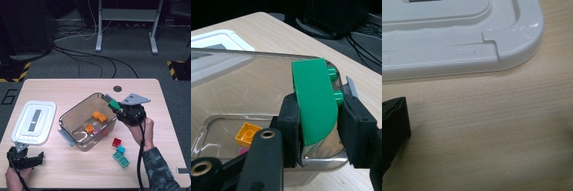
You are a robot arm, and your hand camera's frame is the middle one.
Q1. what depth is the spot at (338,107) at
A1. 9.1 cm.

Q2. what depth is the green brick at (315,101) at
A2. 8.8 cm.

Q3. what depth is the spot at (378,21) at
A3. 203.0 cm.

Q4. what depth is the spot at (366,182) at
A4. 25.9 cm.

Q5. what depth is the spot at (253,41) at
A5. 50.8 cm.

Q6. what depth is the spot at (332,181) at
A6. 26.0 cm.

